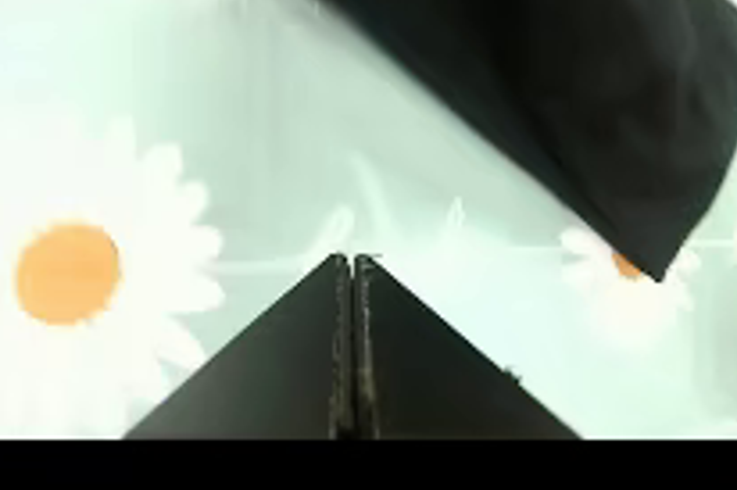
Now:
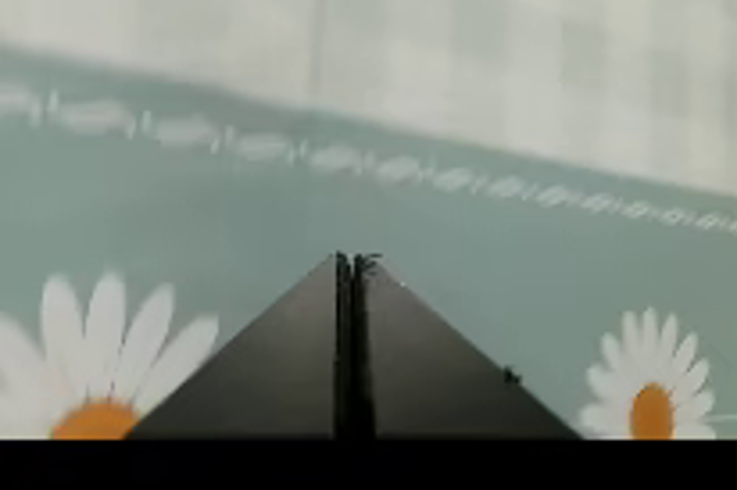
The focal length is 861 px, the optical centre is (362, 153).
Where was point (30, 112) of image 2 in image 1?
out of view
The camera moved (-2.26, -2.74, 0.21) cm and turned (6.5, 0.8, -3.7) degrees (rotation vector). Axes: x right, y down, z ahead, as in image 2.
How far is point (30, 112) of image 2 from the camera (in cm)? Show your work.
Same point in image 1: out of view, so can't triangulate
Depth by eye ≈ 29.4 cm
